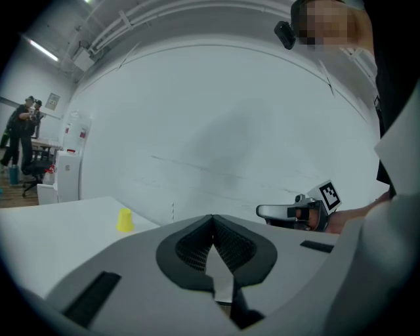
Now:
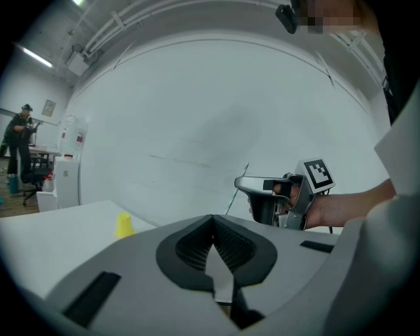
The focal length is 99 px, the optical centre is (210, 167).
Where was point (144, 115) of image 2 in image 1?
[148, 117]
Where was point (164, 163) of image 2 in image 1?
[165, 164]
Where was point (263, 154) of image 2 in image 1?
[259, 160]
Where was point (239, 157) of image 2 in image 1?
[235, 161]
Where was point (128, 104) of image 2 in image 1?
[133, 105]
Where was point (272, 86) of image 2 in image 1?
[272, 94]
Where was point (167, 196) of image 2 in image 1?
[167, 195]
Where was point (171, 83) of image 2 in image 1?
[175, 87]
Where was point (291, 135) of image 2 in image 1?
[287, 142]
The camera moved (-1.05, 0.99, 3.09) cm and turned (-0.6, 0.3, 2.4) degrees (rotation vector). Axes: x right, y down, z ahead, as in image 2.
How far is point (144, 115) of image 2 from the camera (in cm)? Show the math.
In image 1: (148, 117)
Lens distortion: too large to triangulate
Estimated depth ≈ 50.3 cm
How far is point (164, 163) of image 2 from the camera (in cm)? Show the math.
In image 1: (165, 164)
Lens distortion: small
With the camera's turn undone = (165, 164) rotated by (0.6, -0.3, -2.4) degrees = (164, 165)
Disparity in y = 165 - 163 = 2 px, too small to triangulate
Estimated depth ≈ 47.0 cm
